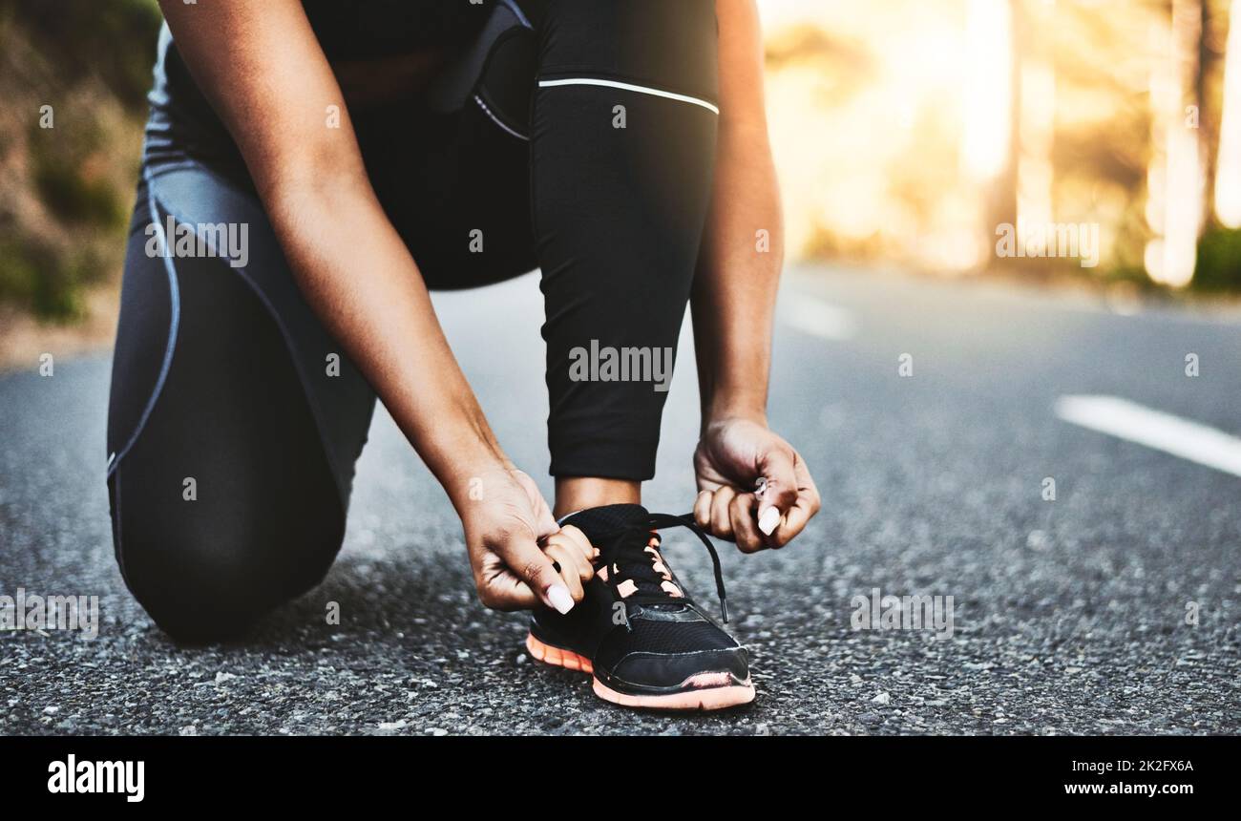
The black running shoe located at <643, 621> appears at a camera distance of 131 centimeters.
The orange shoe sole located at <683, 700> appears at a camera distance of 127 centimeters.
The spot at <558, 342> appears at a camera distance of 138 centimeters.
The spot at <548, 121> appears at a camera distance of 138 centimeters.
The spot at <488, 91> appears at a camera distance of 144 centimeters.
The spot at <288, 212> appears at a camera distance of 132 centimeters.
